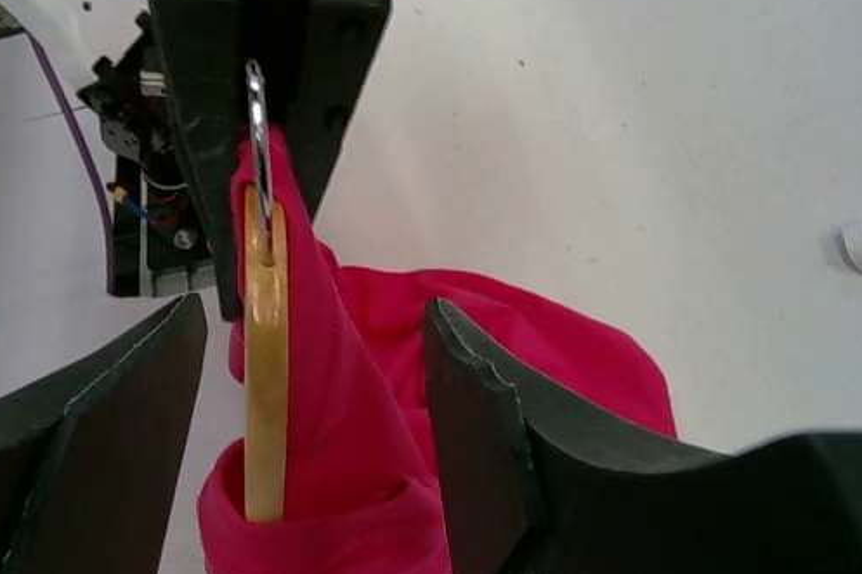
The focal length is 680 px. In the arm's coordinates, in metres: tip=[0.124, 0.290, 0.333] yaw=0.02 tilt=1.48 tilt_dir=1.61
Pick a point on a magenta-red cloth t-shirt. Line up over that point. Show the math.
Magenta-red cloth t-shirt: at (354, 560)
Going straight down, the gripper lands at: (420, 550)
Gap right in the image ≈ -0.004 m
Gap up in the image ≈ -0.040 m
Image right, in the arm's axes = (cos(yaw), sin(yaw)) = (cos(0.02), sin(0.02)) = (1.000, 0.020)
Image up, in the arm's axes = (-sin(yaw), cos(yaw)) = (-0.020, 1.000)
Move = gap right · image right + gap up · image up = -0.004 · (1.000, 0.020) + (-0.040) · (-0.020, 1.000) = (-0.003, -0.040) m
New position = tip + move = (0.124, 0.290) + (-0.003, -0.040) = (0.121, 0.250) m
Length of the move = √((-0.003)² + (-0.040)²) = 0.040 m
Lined up already (within 0.02 m)? 0.040 ≥ 0.02, so no
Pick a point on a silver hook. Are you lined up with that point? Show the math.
Silver hook: at (255, 80)
Going straight down, the gripper lands at: (420, 550)
Gap right in the image ≈ -0.020 m
Gap up in the image ≈ 0.073 m
Image right, in the arm's axes = (cos(yaw), sin(yaw)) = (cos(0.02), sin(0.02)) = (1.000, 0.020)
Image up, in the arm's axes = (-sin(yaw), cos(yaw)) = (-0.020, 1.000)
Move = gap right · image right + gap up · image up = -0.020 · (1.000, 0.020) + 0.073 · (-0.020, 1.000) = (-0.021, 0.073) m
New position = tip + move = (0.124, 0.290) + (-0.021, 0.073) = (0.103, 0.363) m
Length of the move = √((-0.021)² + 0.073²) = 0.076 m
Lined up (within 0.02 m)? 0.076 ≥ 0.02, so no
